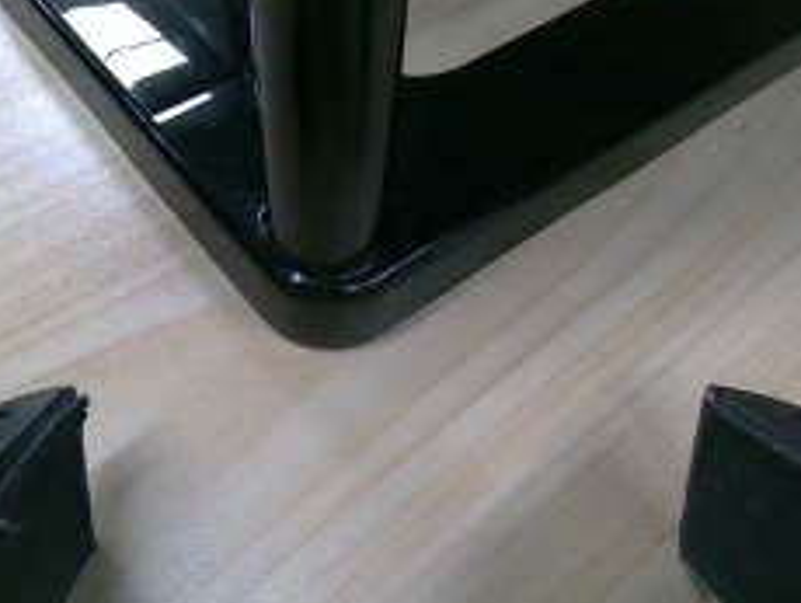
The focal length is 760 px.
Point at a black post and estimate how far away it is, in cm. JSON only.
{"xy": [325, 5], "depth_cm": 7.3}
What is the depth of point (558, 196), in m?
0.122
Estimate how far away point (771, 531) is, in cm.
7.5
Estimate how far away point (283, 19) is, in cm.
7.6
